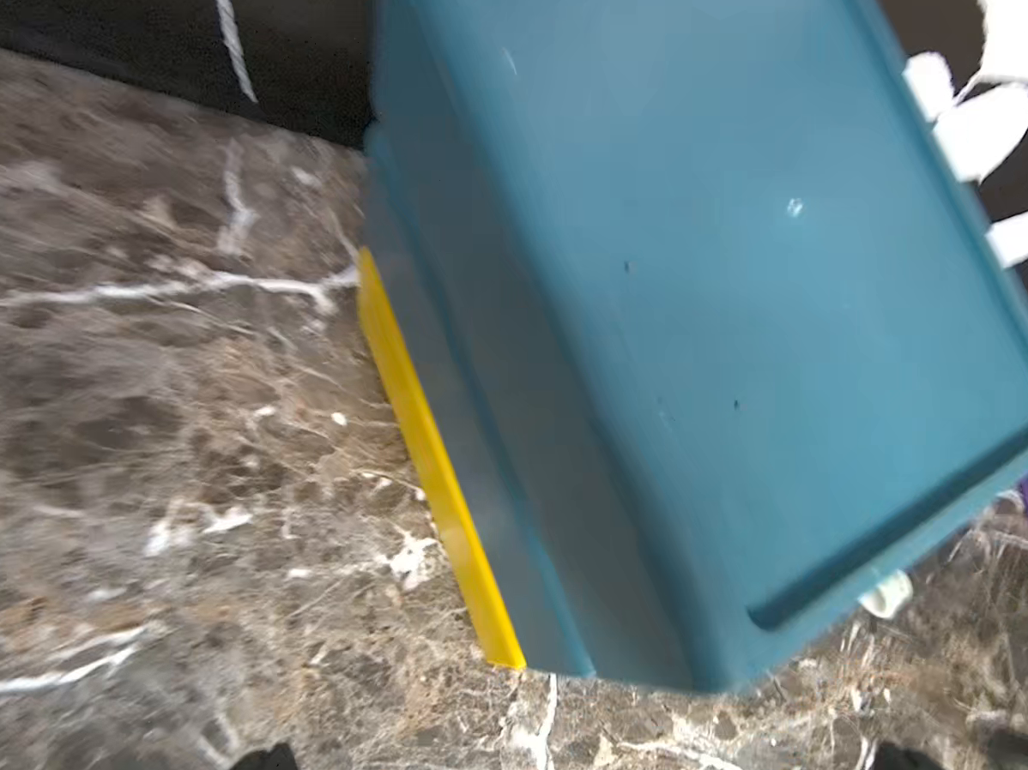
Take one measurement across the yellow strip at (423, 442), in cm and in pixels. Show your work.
Physical span ~ 19.5 cm
Edges: (360, 276), (508, 666)
Apparent span = sqrt((508 - 360)**2 + (666 - 276)**2) = 417 px
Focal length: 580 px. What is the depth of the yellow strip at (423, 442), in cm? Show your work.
Distance = focal length * physical span / apparent span = 580 * 19.5 / 417 = 27.1 cm
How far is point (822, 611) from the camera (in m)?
0.139
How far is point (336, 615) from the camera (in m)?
0.299
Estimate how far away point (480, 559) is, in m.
0.260
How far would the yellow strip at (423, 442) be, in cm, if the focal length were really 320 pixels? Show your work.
Distance = focal length * physical span / apparent span = 320 * 19.5 / 417 = 15.0 cm
